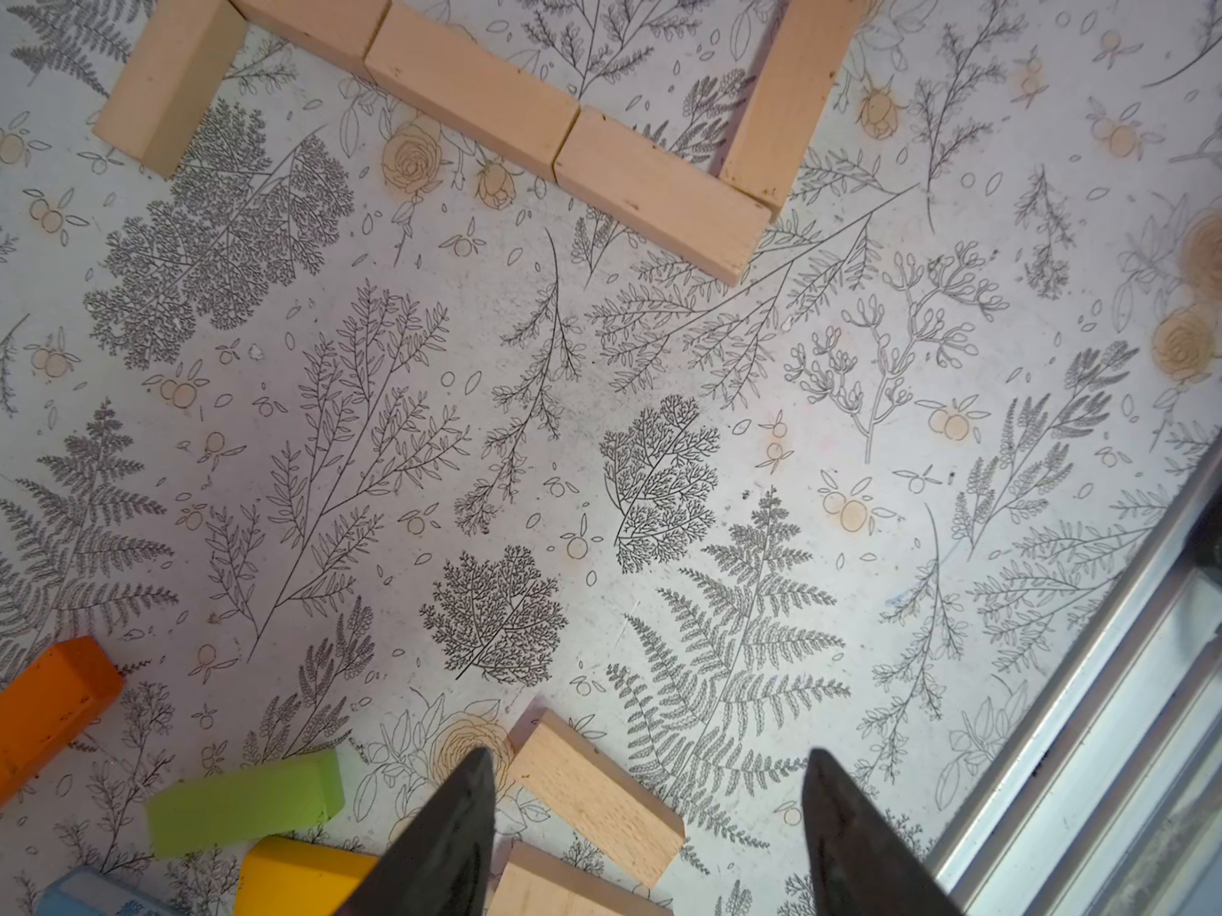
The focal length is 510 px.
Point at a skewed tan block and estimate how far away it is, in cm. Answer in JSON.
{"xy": [572, 776], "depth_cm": 20.9}
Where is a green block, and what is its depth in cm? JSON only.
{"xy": [281, 796], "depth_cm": 21.4}
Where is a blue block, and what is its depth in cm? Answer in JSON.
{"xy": [82, 882], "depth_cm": 21.8}
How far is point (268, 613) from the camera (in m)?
0.224
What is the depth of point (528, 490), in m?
0.225
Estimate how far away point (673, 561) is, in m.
0.224
